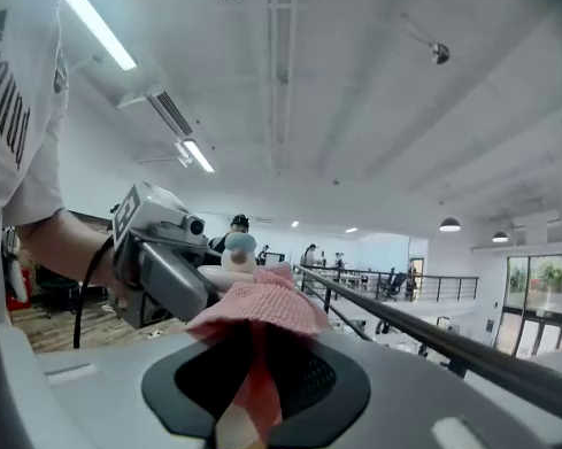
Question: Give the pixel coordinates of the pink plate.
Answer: I don't see any pink plate in this image.

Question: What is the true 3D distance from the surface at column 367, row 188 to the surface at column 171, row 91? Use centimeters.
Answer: ~487 centimetres

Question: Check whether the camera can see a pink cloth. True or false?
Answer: true

